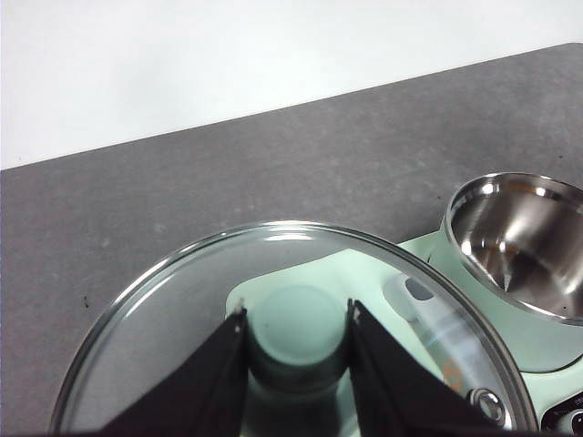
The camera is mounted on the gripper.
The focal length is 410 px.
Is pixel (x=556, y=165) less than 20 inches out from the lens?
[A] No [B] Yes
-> A
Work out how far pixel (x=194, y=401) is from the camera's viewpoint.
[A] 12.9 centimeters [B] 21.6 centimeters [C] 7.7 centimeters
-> C
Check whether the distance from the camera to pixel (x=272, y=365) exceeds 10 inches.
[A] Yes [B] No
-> B
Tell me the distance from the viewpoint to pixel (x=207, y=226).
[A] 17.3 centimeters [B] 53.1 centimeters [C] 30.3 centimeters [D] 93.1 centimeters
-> B
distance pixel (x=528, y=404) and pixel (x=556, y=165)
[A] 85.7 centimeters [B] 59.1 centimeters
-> B
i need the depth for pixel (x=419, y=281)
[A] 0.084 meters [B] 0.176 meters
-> B
